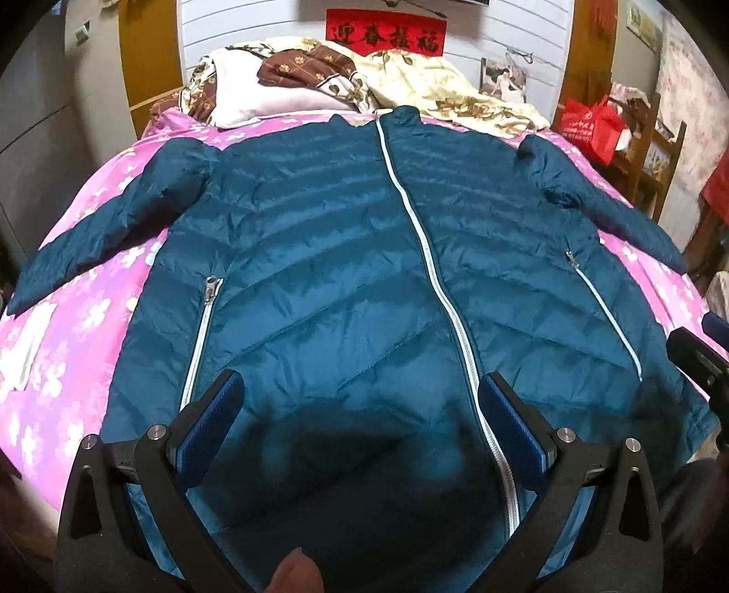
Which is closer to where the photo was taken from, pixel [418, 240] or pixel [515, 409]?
Pixel [515, 409].
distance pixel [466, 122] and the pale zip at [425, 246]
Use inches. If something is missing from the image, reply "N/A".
Approx. 25.2 inches.
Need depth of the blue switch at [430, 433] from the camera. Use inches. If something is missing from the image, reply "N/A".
N/A
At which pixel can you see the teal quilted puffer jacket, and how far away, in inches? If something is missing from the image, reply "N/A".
[328, 273], 8.2 inches
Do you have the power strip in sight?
No.
